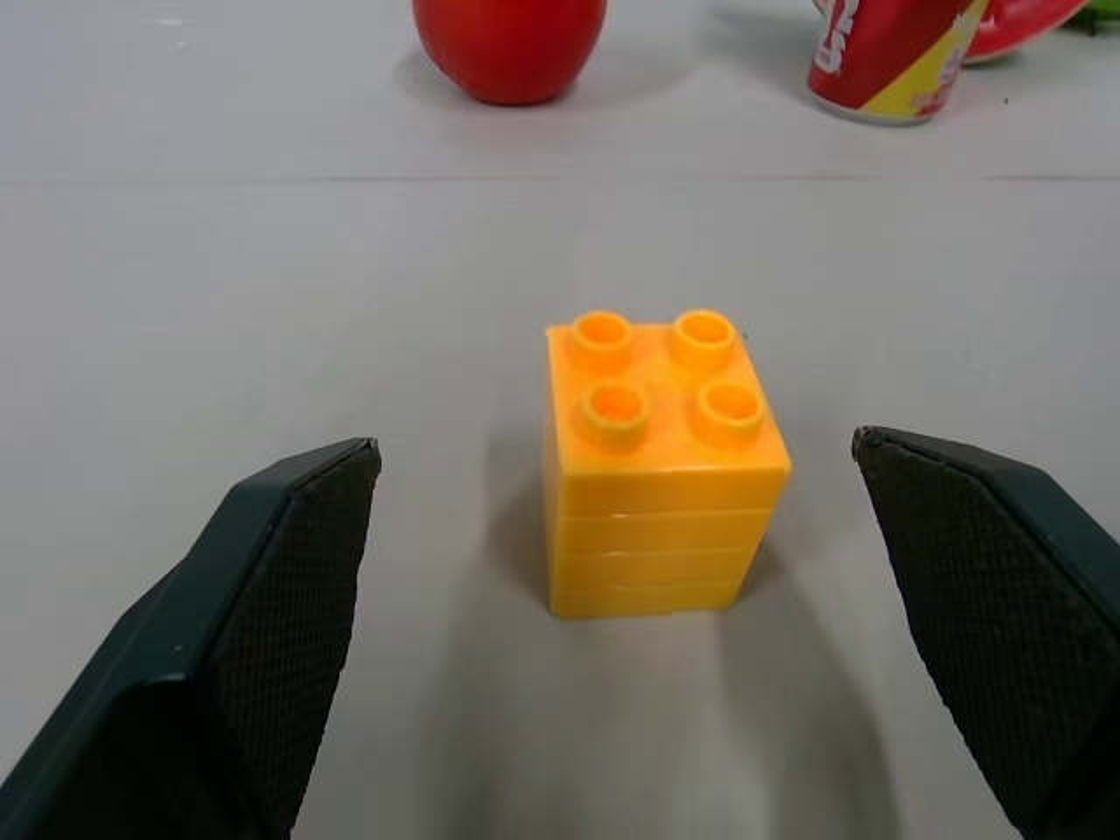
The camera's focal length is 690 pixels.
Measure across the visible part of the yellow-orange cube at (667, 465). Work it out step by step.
Actual size ≈ 5.0 cm
Edges: (665, 325), (670, 613)
Size in pixels = √((670 - 665)² + (613 - 325)²) = 288 px
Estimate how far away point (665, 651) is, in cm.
11.8
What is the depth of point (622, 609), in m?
0.12
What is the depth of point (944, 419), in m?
0.16
